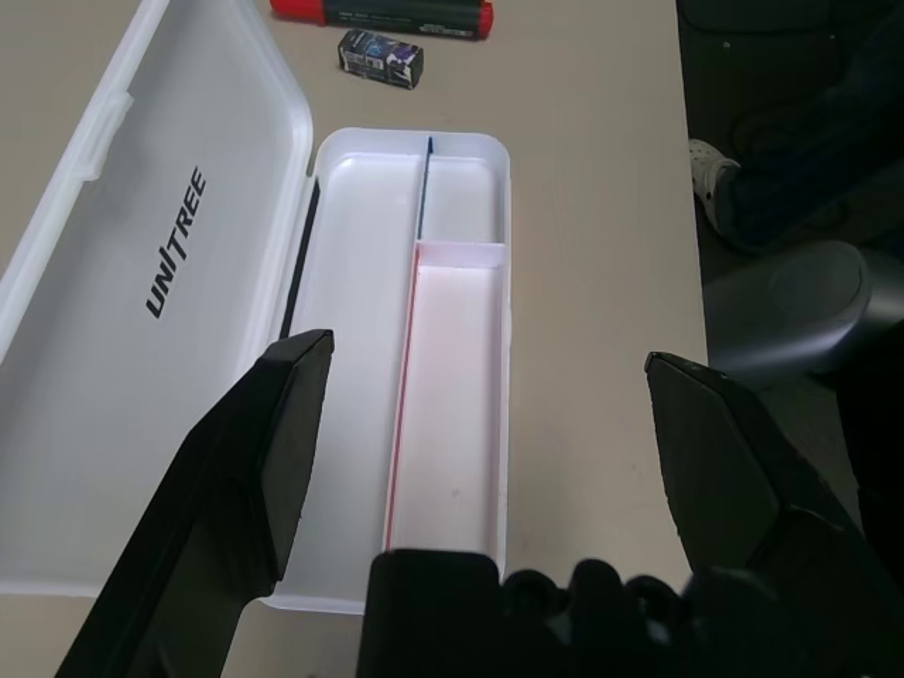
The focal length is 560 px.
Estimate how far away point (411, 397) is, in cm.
20.8
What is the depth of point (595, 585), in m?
0.06
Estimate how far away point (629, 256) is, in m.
0.24
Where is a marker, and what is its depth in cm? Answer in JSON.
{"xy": [466, 20], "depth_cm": 29.6}
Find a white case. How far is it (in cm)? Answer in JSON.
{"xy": [195, 123], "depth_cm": 18.6}
